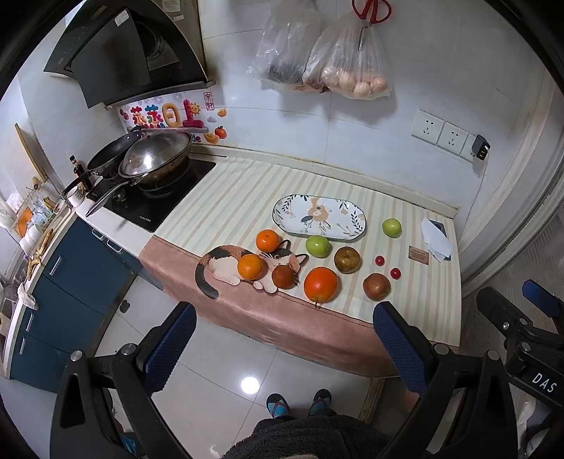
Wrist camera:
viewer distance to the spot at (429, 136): 0.486 m
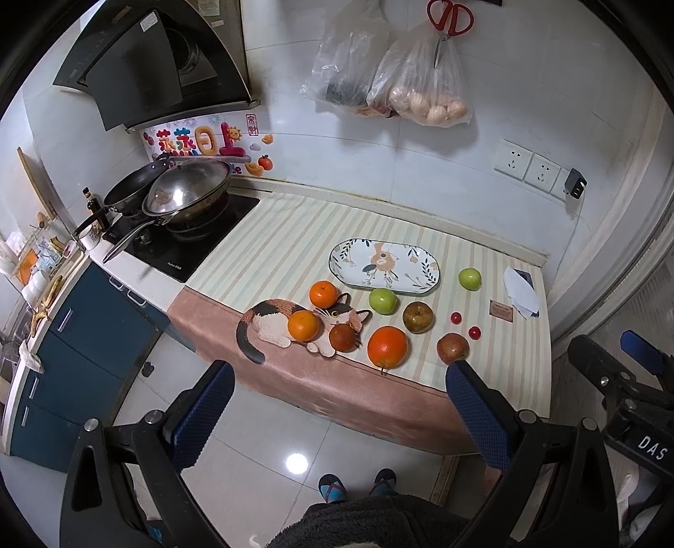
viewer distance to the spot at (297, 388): 0.510 m
